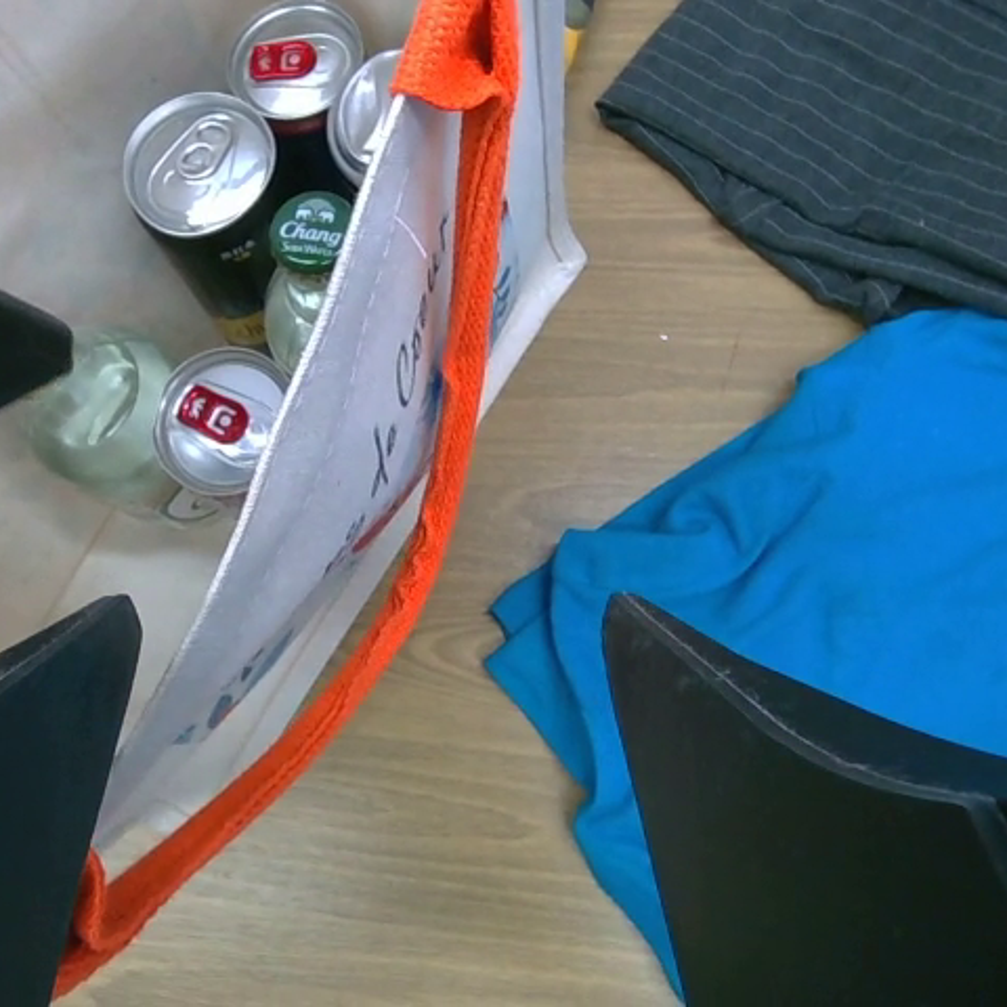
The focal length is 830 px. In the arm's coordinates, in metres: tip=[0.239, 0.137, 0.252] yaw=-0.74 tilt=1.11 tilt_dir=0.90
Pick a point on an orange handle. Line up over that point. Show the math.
Orange handle: pixel (460, 57)
Going straight down, the gripper lands at: (455, 672)
Gap right in the image ≈ 0.021 m
Gap up in the image ≈ 0.102 m
Image right, in the arm's axes = (cos(yaw), sin(yaw)) = (cos(-0.74), sin(-0.74)) = (0.738, -0.674)
Image up, in the arm's axes = (-sin(yaw), cos(yaw)) = (0.674, 0.738)
Move = gap right × image right + gap up × image up = 0.021 × (0.738, -0.674) + 0.102 × (0.674, 0.738) = (0.084, 0.061) m
Target = tip + move = (0.239, 0.137) + (0.084, 0.061) = (0.323, 0.198) m
Length of the move = √(0.084² + 0.061²) = 0.104 m
Lined up to begin with (within 0.02 m)? 0.104 ≥ 0.02, so no
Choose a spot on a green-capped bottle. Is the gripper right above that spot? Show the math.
Green-capped bottle: pixel (311, 225)
Going straight down, the gripper lands at: (455, 672)
Gap right in the image ≈ -0.028 m
Gap up in the image ≈ 0.124 m
Image right, in the arm's axes = (cos(yaw), sin(yaw)) = (cos(-0.74), sin(-0.74)) = (0.738, -0.674)
Image up, in the arm's axes = (-sin(yaw), cos(yaw)) = (0.674, 0.738)
Move = gap right × image right + gap up × image up = -0.028 × (0.738, -0.674) + 0.124 × (0.674, 0.738) = (0.063, 0.110) m
Target = tip + move = (0.239, 0.137) + (0.063, 0.110) = (0.302, 0.247) m
Length of the move = √(0.063² + 0.110²) = 0.127 m
Lined up (within 0.02 m)? 0.127 ≥ 0.02, so no
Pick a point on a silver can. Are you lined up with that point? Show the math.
Silver can: pixel (221, 403)
Going straight down, the gripper lands at: (455, 672)
Gap right in the image ≈ -0.067 m
Gap up in the image ≈ 0.082 m
Image right, in the arm's axes = (cos(yaw), sin(yaw)) = (cos(-0.74), sin(-0.74)) = (0.738, -0.674)
Image up, in the arm's axes = (-sin(yaw), cos(yaw)) = (0.674, 0.738)
Move = gap right × image right + gap up × image up = -0.067 × (0.738, -0.674) + 0.082 × (0.674, 0.738) = (0.006, 0.106) m
Target = tip + move = (0.239, 0.137) + (0.006, 0.106) = (0.245, 0.243) m
Length of the move = √(0.006² + 0.106²) = 0.106 m
Lined up (within 0.02 m)? 0.106 ≥ 0.02, so no
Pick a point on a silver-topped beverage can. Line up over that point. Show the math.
Silver-topped beverage can: pixel (198, 166)
Going straight down, the gripper lands at: (455, 672)
Gap right in the image ≈ -0.073 m
Gap up in the image ≈ 0.163 m
Image right, in the arm's axes = (cos(yaw), sin(yaw)) = (cos(-0.74), sin(-0.74)) = (0.738, -0.674)
Image up, in the arm's axes = (-sin(yaw), cos(yaw)) = (0.674, 0.738)
Move = gap right × image right + gap up × image up = -0.073 × (0.738, -0.674) + 0.163 × (0.674, 0.738) = (0.056, 0.169) m
Target = tip + move = (0.239, 0.137) + (0.056, 0.169) = (0.295, 0.306) m
Length of the move = √(0.056² + 0.169²) = 0.178 m
Lined up to begin with (within 0.02 m)? 0.178 ≥ 0.02, so no
